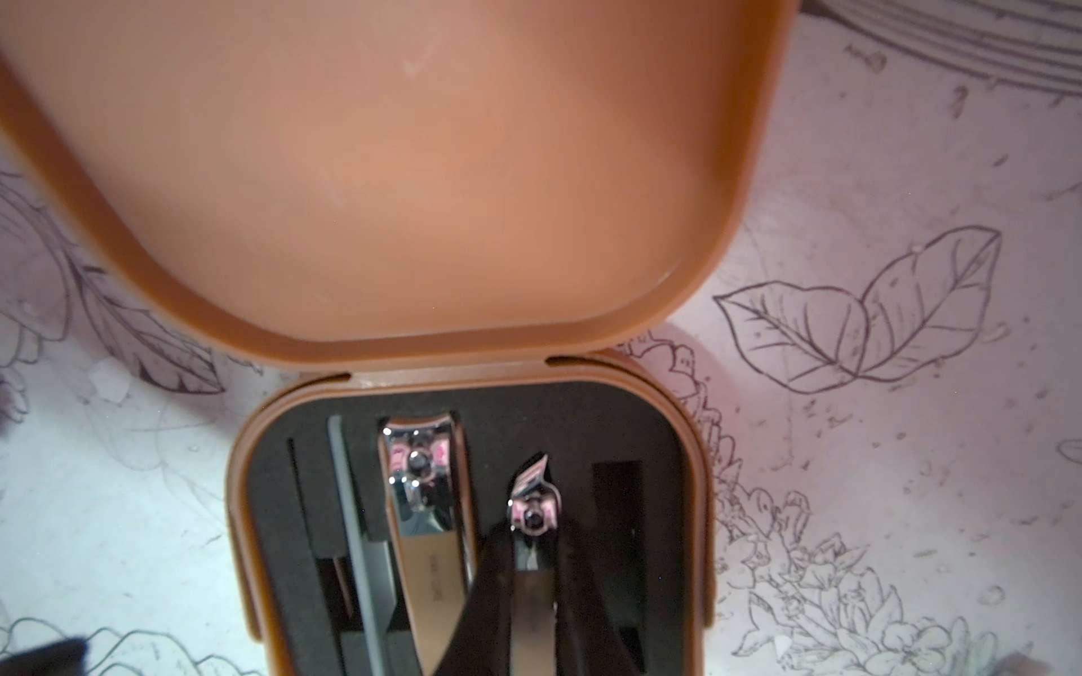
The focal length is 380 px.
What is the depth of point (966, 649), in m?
0.108
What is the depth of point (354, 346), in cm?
7.9
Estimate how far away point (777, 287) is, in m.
0.092
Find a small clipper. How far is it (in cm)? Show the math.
Position in the image: (422, 447)
Opposite edges: (394, 549), (475, 540)
Span in the image = √((475 - 394)² + (549 - 540)²) = 81 px
Physical span ≈ 1.8 cm
Distance = focal length · physical span / span in the image = 380 · 1.8 / 81 = 8.4 cm
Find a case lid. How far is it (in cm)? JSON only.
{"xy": [373, 184], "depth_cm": 6.6}
